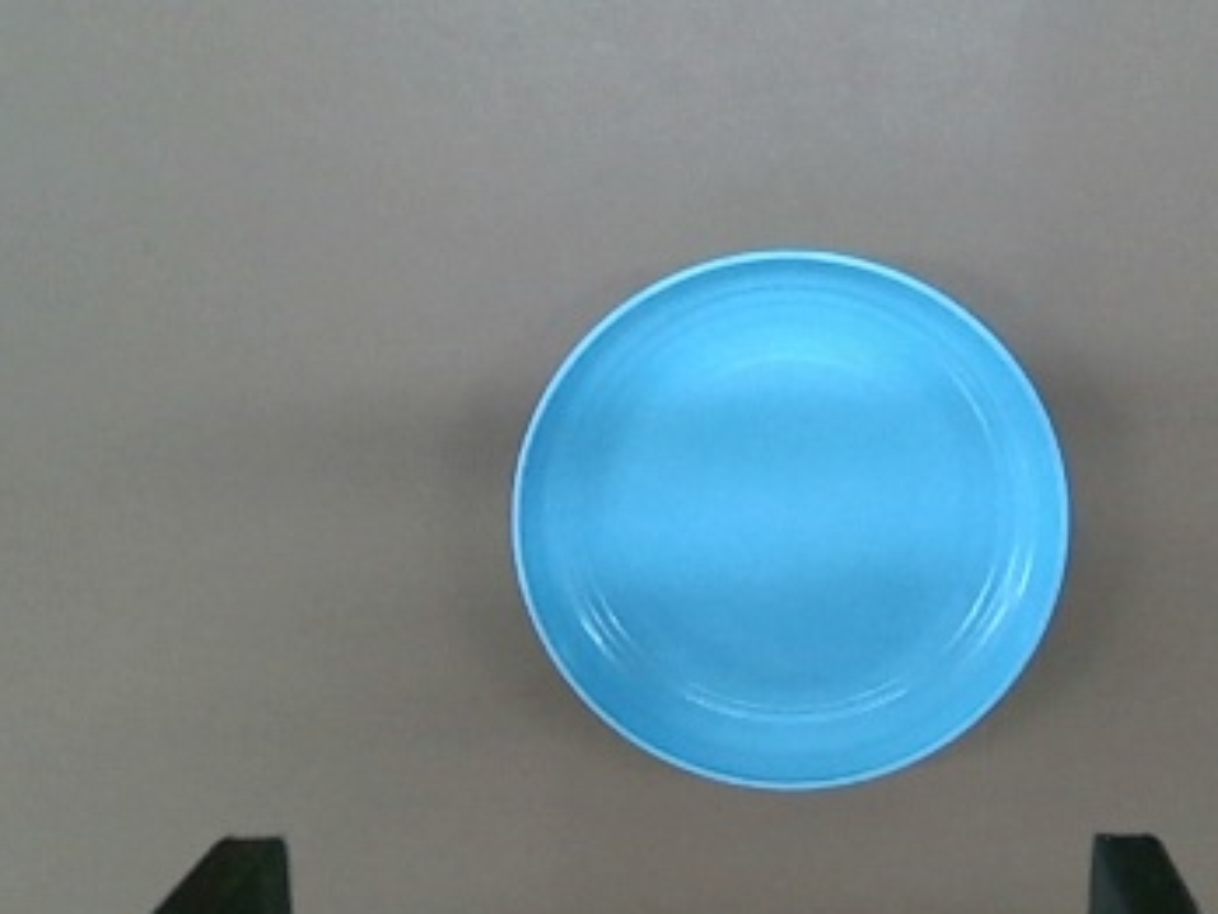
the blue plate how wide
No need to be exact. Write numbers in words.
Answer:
Twenty centimetres.
